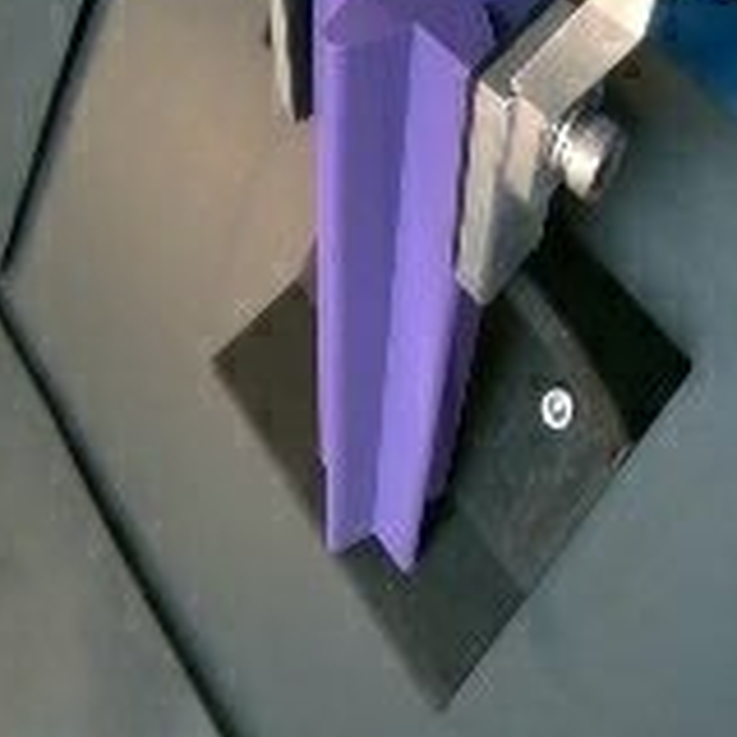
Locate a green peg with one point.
This image doesn't seem to have a green peg in it.

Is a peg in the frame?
Yes.

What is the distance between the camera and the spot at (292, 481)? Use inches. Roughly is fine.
Depth: 10 in.

